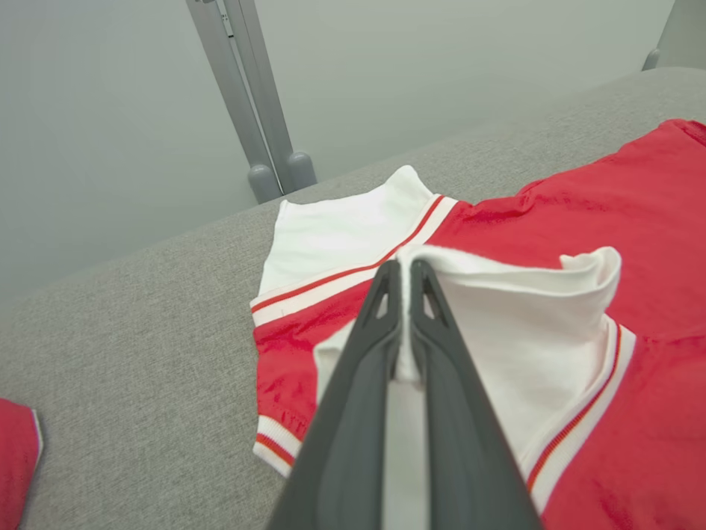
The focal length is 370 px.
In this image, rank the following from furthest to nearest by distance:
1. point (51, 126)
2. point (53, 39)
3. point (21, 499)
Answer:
point (51, 126), point (53, 39), point (21, 499)

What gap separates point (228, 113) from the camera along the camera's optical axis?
53.0 centimetres

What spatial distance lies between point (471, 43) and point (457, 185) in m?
0.44

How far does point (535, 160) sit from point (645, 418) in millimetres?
235

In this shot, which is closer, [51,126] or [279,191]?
[51,126]

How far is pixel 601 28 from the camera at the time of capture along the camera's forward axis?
0.68 metres

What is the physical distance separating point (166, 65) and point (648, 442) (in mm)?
581

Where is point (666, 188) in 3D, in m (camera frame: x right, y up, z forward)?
(0.248, 0.061, 0.258)

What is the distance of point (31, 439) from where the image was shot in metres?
0.19

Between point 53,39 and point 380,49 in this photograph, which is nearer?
point 53,39

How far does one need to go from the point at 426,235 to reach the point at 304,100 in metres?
0.40

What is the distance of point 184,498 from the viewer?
17.4 centimetres

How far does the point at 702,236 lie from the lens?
223mm

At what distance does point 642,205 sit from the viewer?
0.24 m

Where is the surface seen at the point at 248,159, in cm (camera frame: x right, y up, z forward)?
(-16.2, 16.5, 58.6)

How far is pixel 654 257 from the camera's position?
0.714 ft

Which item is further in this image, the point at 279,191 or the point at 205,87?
the point at 279,191

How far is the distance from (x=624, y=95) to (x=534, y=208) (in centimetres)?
29.1

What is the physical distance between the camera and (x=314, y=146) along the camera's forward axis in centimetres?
61.5

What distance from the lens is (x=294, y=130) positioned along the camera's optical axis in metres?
0.58

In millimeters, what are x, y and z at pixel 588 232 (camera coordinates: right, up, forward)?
(166, 23, 240)

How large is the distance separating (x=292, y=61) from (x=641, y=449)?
561 millimetres

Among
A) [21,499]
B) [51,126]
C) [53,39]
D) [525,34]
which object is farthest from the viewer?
[525,34]
